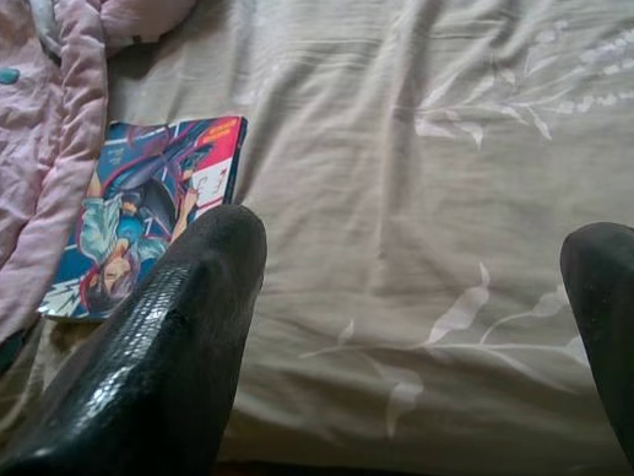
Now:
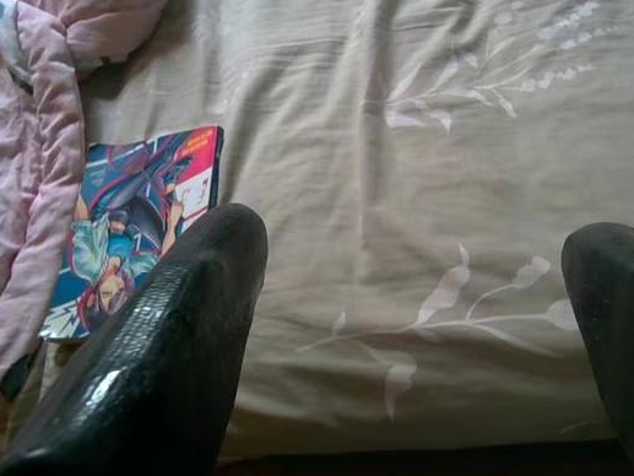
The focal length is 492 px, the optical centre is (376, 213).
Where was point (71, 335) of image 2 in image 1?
[70, 314]
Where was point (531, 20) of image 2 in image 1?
[575, 41]
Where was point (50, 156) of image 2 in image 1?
[71, 130]
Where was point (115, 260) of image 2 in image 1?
[124, 242]
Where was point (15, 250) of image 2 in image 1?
[24, 221]
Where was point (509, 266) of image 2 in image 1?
[531, 292]
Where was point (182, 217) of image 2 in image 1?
[195, 205]
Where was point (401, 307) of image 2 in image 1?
[413, 323]
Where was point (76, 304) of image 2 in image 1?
[79, 283]
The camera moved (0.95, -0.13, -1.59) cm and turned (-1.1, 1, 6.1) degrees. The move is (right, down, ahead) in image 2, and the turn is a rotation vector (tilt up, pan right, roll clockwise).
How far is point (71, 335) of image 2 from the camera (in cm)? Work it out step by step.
Match in image 1: (70, 314)
Lens distortion: small
Corrected for the turn = (70, 314) rotated by (1.1, -1, -6.1) degrees = (71, 338)
Parallax in y = 338 - 335 = 3 px, too small to triangulate
Depth by eye ≈ 43.2 cm
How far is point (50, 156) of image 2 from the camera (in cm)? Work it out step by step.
Match in image 1: (71, 130)
Lens distortion: small
Corrected for the turn = (71, 130) rotated by (1.1, -1, -6.1) degrees = (50, 153)
Parallax in y = 153 - 156 = -3 px, too small to triangulate
Depth by eye ≈ 52.1 cm
